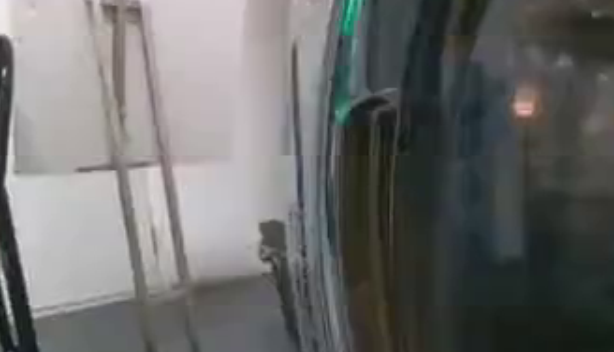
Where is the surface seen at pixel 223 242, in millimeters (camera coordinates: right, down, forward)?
(-415, 334, 3030)

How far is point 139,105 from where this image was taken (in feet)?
4.708

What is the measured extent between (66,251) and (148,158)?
1.554m

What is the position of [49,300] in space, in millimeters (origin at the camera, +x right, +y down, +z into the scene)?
(-1180, 570, 2748)

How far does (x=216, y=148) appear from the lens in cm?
159.3

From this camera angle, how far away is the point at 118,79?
1397 millimetres

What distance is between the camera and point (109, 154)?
1406mm

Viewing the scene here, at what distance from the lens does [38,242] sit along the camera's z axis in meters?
2.736

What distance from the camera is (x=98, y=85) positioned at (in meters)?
1.366

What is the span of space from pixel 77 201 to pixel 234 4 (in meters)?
1.608

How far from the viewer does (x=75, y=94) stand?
1.335 meters

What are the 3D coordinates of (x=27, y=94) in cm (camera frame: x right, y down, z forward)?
(-57.2, -16.4, 126.5)

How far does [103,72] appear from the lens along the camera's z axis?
1.370m

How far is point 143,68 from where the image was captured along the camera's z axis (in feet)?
4.705
